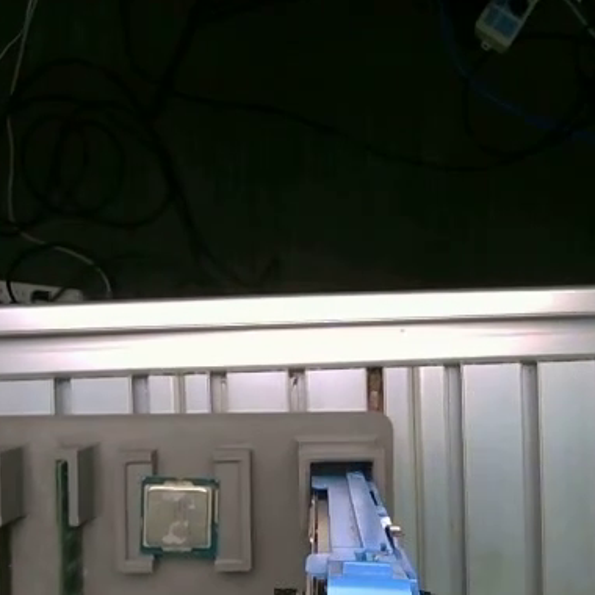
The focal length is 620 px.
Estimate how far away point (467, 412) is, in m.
0.32
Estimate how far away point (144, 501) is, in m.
0.29
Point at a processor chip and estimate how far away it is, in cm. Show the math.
Position in the image: (179, 506)
Edge pixels: (143, 515), (215, 517)
Size in pixels = √((215 − 143)² + (517 − 515)²) = 72 px
True size ≈ 3.4 cm
Distance = focal length × true size / size in pixels = 620 × 3.4 / 72 = 29.3 cm
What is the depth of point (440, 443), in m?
0.32
